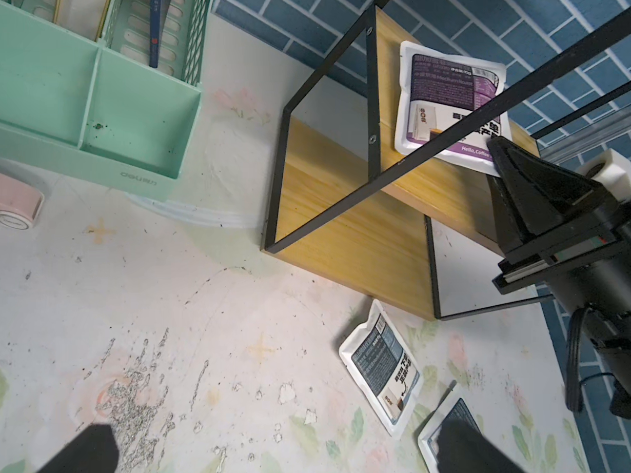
(1) Quick sanity check: is the purple bag near (445, 98) closer than 10 centimetres to the end effector tips?
Solution: No
